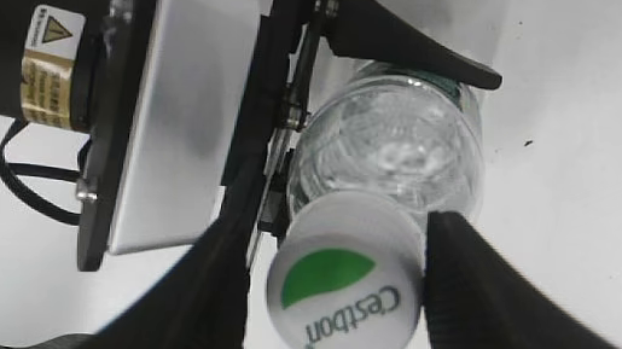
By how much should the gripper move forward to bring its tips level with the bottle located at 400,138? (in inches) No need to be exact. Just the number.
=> 2
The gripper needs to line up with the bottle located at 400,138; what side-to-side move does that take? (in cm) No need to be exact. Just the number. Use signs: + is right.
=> +2
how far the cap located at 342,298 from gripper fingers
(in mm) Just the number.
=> 13
